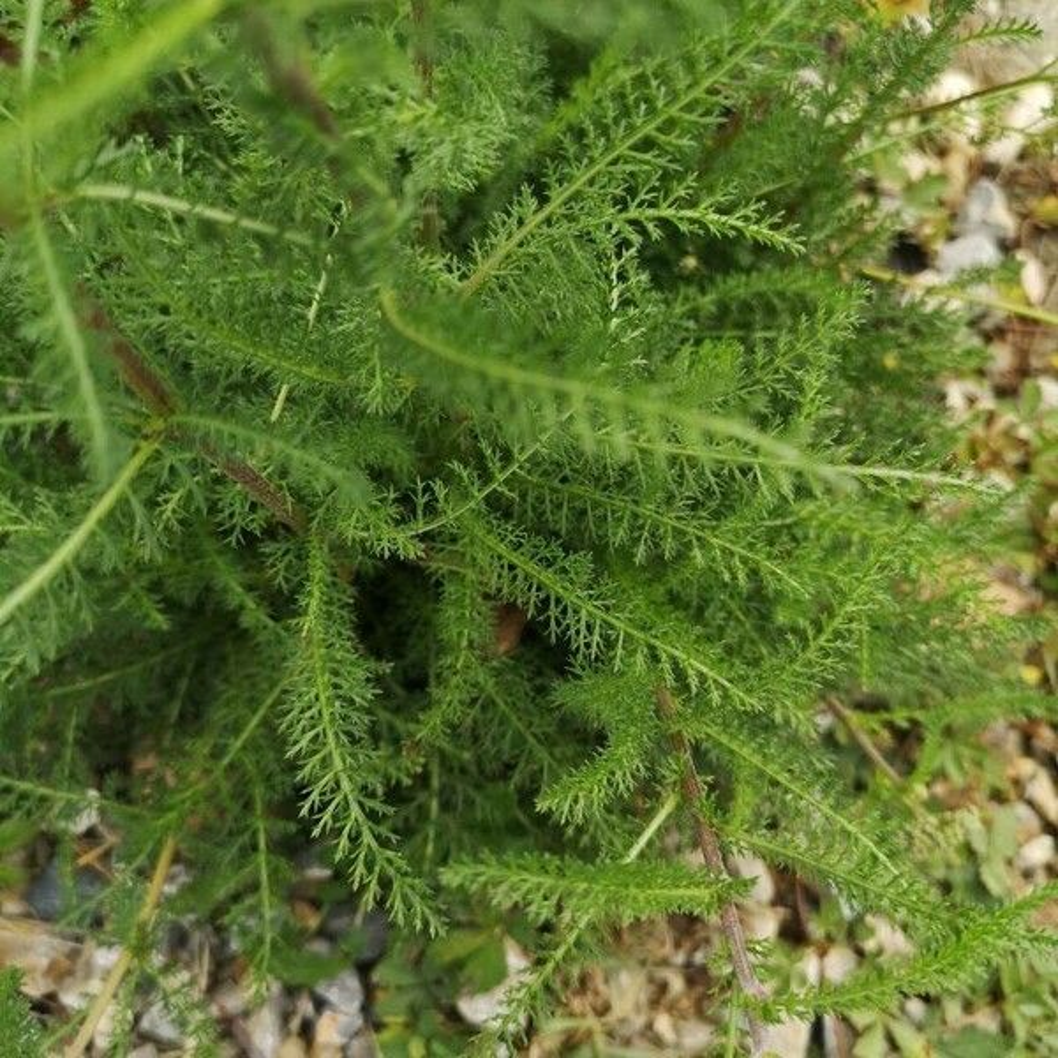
### What's the range from the camera to the spot at pixel (672, 524), in mm? Roughly is fine.
Roughly 455 millimetres.

### Please compute the straight-line distance between the small rock located at (496, 995) and the plant stem located at (711, 859). (in mm) Roughly is fine.
Roughly 115 millimetres.

### depth from camera for the small rock located at (496, 995)
(in mm) Roughly is fine.
Roughly 530 millimetres.

### Which is the far one, the plant stem located at (711, 859) or the spot at pixel (223, 665)?
The spot at pixel (223, 665).

### So how far is the spot at pixel (908, 893) from the spot at pixel (223, 665), in mm? Roughly is fine.
Roughly 226 millimetres.

### What's the camera's distance to the spot at pixel (762, 6), in mm? Roughly is fine.
Roughly 401 millimetres.

